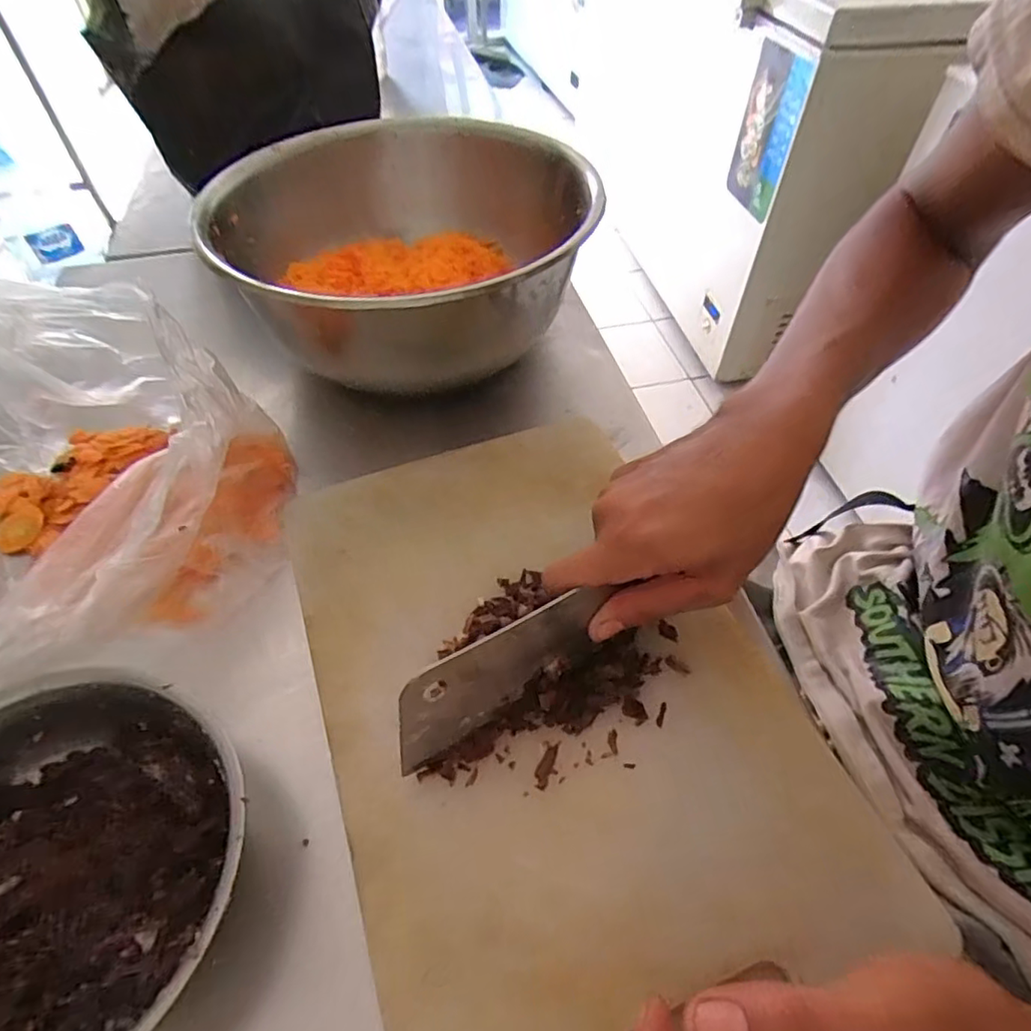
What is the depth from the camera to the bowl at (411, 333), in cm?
48.3
